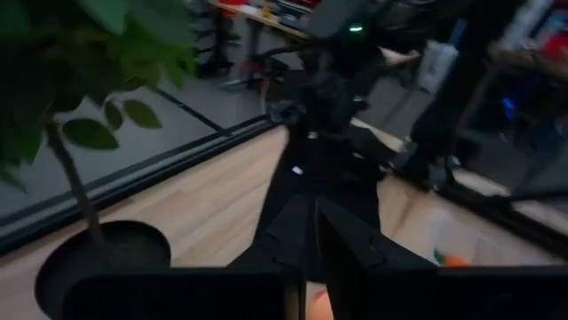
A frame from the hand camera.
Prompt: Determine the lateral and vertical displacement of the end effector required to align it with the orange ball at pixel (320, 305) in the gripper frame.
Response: The gripper should go 3.3 cm to the right and 23.4 cm down.

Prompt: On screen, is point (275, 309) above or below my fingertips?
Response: In the image, point (275, 309) is below the fingertips.

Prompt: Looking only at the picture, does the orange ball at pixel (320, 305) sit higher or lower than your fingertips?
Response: In the picture, the orange ball at pixel (320, 305) appears lower than the fingertips.

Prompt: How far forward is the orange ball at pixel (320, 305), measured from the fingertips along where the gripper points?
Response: 17.9 cm.

